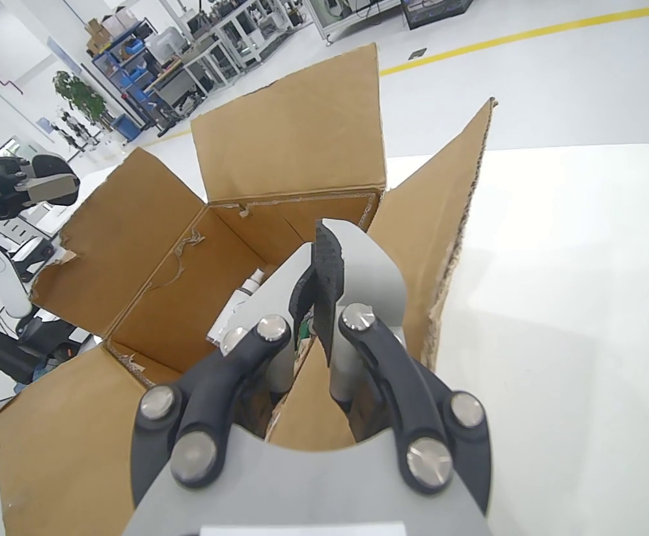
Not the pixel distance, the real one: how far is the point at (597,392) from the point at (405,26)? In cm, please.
317.4
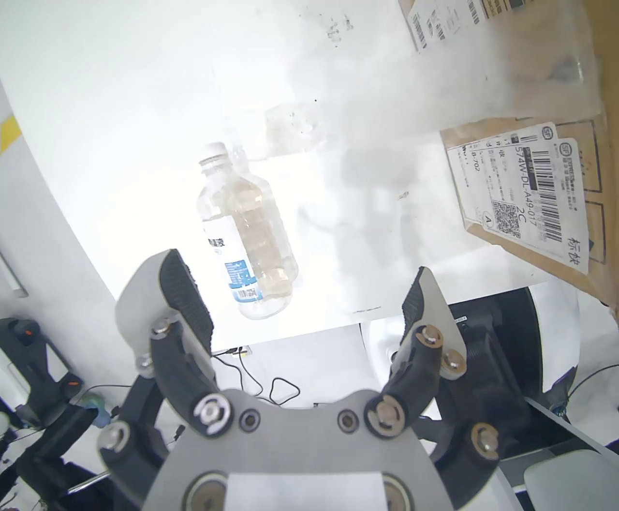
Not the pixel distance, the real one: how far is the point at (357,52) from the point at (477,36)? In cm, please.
11.5
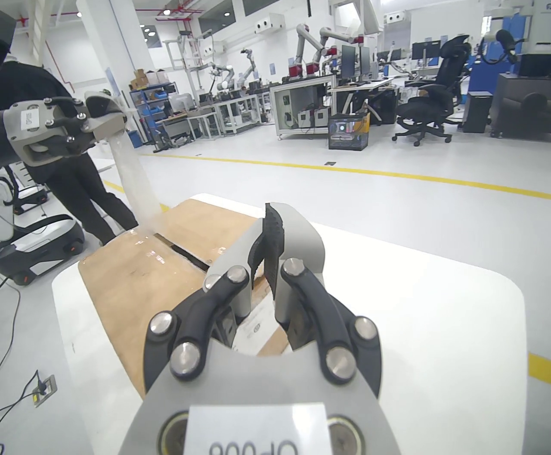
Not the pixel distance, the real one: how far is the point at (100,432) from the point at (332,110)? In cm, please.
348.0
